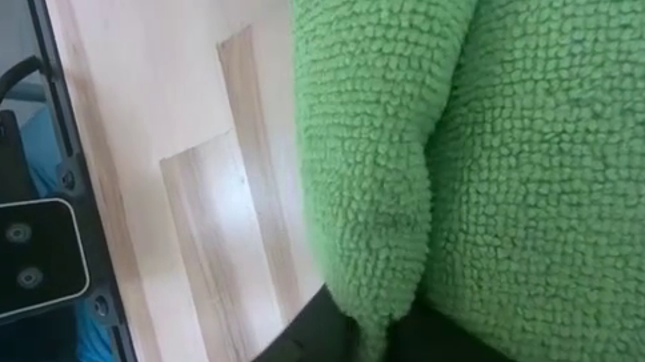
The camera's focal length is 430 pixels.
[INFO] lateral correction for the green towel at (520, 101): right
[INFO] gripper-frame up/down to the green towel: 0.048 m up
